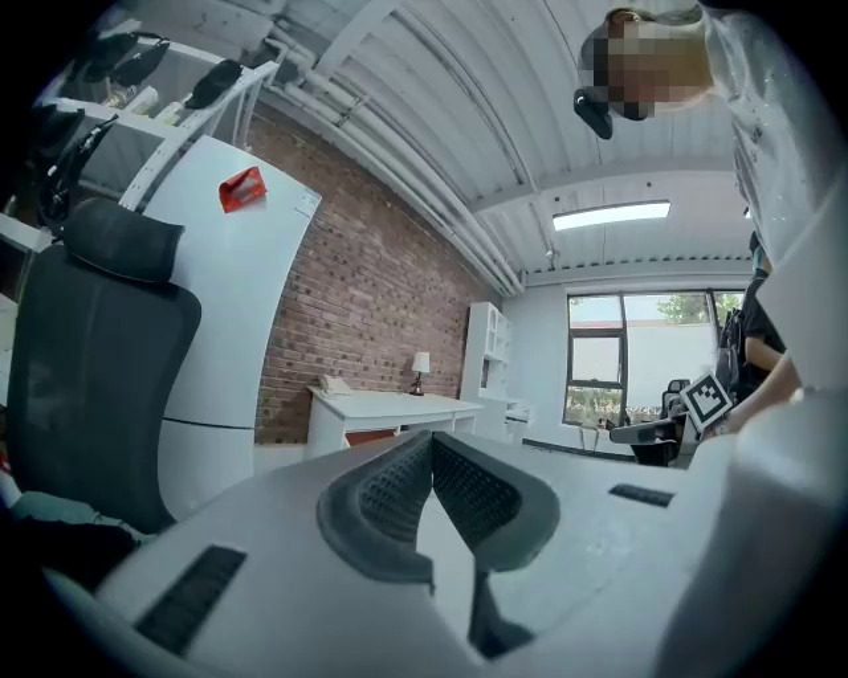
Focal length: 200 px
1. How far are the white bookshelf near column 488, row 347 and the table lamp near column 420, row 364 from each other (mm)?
1009 mm
